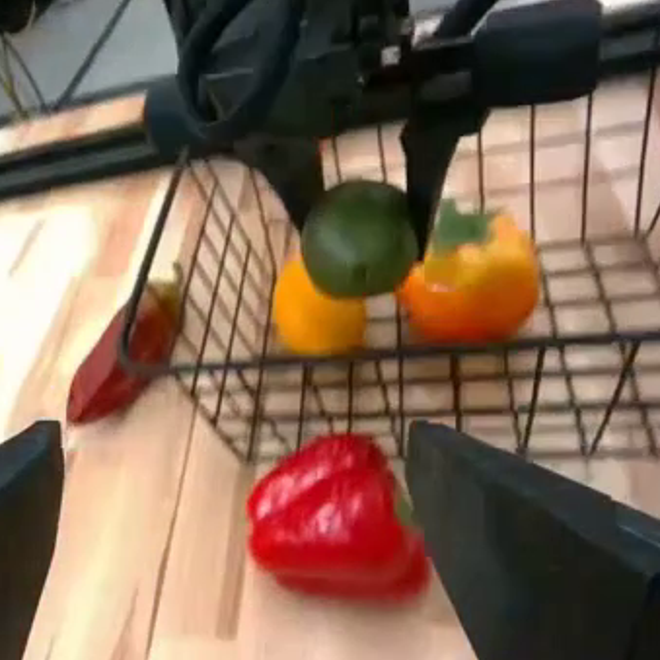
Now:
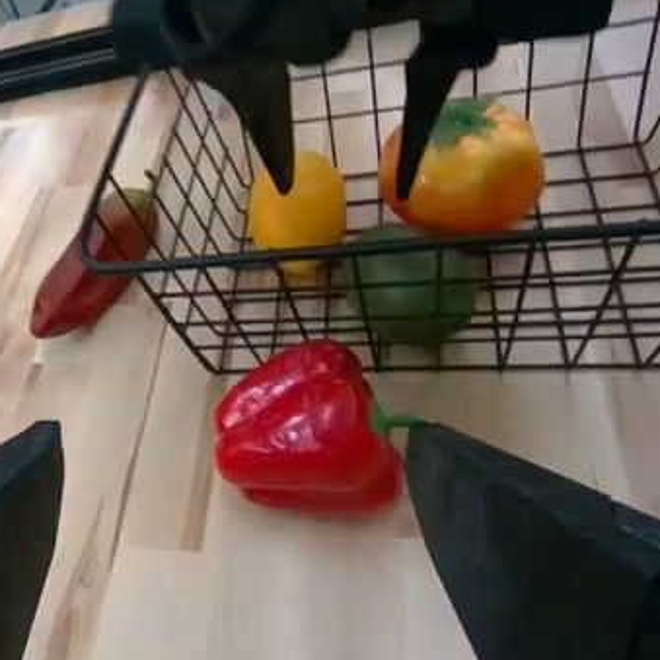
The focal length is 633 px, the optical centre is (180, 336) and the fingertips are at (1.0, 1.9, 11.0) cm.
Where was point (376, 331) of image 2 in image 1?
[399, 422]
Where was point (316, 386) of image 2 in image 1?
[344, 478]
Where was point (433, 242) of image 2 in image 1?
[444, 346]
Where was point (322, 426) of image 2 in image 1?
[351, 517]
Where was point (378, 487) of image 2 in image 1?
[408, 577]
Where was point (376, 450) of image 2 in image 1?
[404, 541]
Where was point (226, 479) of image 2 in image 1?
[259, 568]
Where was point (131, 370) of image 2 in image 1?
[162, 458]
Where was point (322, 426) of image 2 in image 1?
[351, 517]
